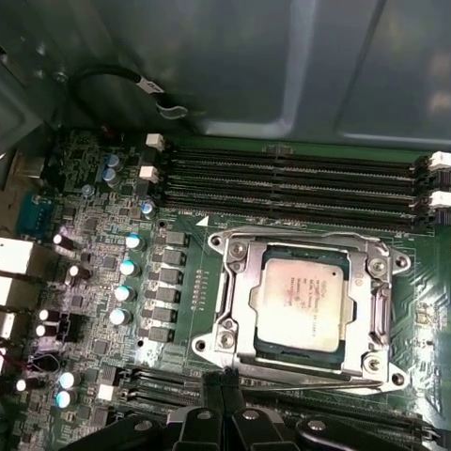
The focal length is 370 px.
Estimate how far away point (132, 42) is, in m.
0.16
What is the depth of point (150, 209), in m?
0.21
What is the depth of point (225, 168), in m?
0.21
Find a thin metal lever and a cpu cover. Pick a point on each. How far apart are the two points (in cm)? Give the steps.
Thin metal lever: at (333, 385), depth ≈ 17.5 cm
Cpu cover: at (306, 242), depth ≈ 19.3 cm
Gap in the image plane ≈ 6.7 cm
Depth gap = 19.3 − 17.5 = 1.8 cm
Total distance = √(gap in the image plane² + depth gap²) = √(6.7² + 1.8²) = 6.9 cm
